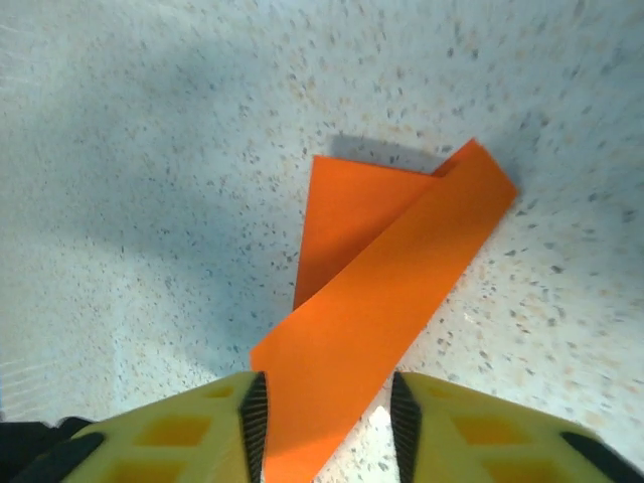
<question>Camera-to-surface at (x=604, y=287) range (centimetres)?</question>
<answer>11.2</answer>
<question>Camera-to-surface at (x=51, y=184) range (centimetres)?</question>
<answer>37.1</answer>
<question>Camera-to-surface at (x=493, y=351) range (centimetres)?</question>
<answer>13.3</answer>
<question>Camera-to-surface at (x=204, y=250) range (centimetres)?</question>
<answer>22.8</answer>
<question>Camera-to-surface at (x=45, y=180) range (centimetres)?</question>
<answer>38.0</answer>
